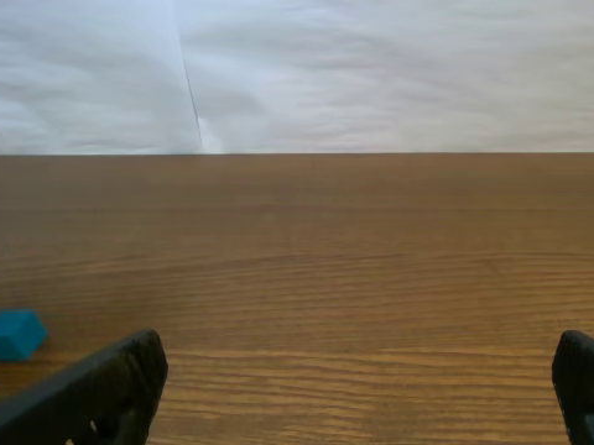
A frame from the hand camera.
For the blue cube at x=10, y=335, what's the left/right correction for the gripper?
left: 25.7 cm
Question for the scene: gripper goes 7 cm ahead in its facing direction — is the blue cube at x=10, y=335 still beyond it? Write 1 for yes and 0 for no.
1
